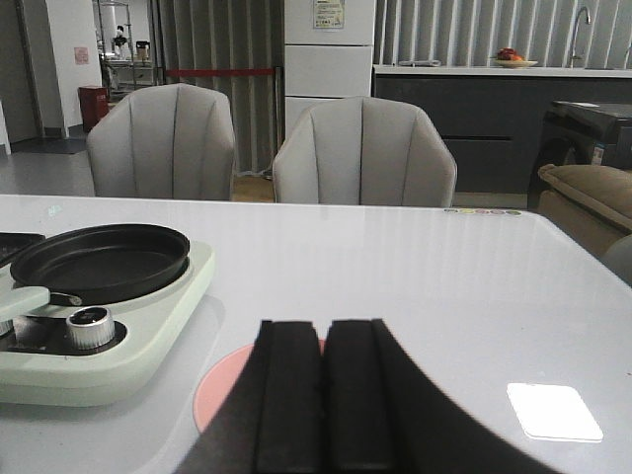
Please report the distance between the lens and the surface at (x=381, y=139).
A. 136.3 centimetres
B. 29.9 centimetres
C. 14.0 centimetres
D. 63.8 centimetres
A.
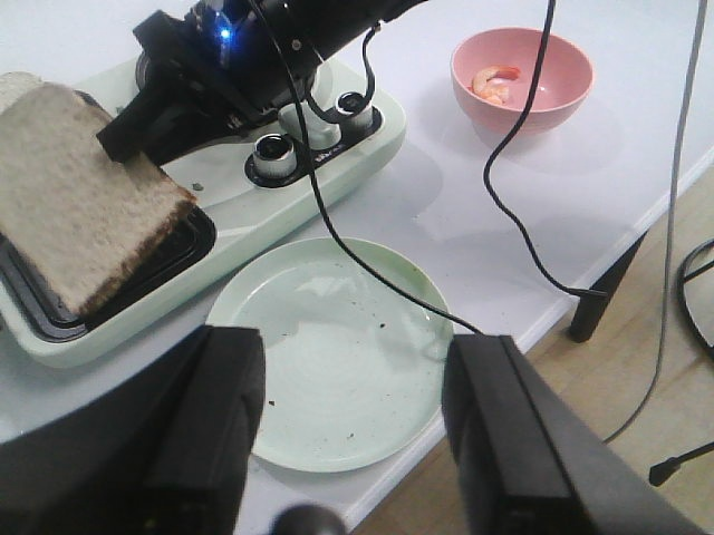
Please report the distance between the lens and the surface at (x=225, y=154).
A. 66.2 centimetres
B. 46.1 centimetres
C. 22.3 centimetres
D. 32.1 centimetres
B.
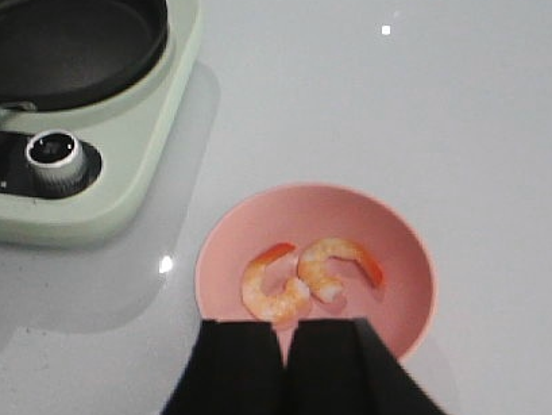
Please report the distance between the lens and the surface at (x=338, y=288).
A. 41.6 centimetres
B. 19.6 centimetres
A.
